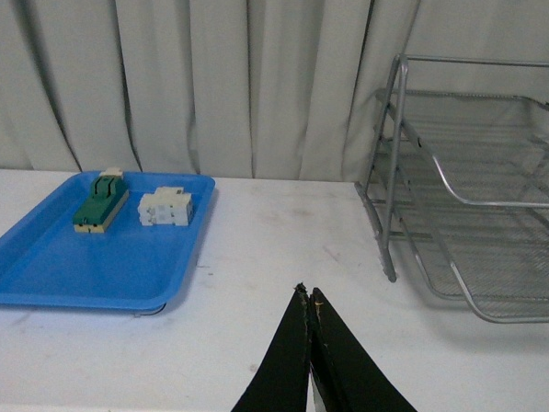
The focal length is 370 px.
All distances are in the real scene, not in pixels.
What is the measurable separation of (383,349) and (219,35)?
19.61 inches

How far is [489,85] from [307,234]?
1.282 feet

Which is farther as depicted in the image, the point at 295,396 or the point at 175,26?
the point at 175,26

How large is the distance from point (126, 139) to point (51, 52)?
177mm

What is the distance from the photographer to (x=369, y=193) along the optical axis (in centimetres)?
69.1

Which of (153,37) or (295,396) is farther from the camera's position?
(153,37)

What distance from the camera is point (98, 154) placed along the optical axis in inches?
27.57

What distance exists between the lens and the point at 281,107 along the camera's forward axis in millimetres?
645

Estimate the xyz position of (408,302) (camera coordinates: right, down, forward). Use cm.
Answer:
(16.8, 12.1, 46.0)

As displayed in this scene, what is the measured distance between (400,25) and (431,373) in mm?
485

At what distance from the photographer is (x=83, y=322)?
409 mm

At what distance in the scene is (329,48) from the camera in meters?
0.576

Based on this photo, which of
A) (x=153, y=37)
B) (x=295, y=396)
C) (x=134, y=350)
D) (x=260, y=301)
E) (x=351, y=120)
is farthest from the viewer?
(x=351, y=120)

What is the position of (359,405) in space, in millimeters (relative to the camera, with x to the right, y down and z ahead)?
(14, 34, 62)

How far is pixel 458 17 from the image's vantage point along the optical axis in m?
0.556

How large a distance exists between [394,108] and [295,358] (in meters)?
0.531

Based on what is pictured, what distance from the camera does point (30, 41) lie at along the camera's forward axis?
587 mm

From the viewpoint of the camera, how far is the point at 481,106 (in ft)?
2.047

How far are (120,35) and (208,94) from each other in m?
0.160

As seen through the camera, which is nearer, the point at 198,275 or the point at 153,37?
the point at 198,275

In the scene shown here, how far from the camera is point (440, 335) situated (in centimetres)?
41.6

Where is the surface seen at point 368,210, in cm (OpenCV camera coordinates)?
(16.1, 0.7, 63.2)

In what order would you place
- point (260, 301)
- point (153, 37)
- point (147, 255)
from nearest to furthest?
1. point (260, 301)
2. point (147, 255)
3. point (153, 37)
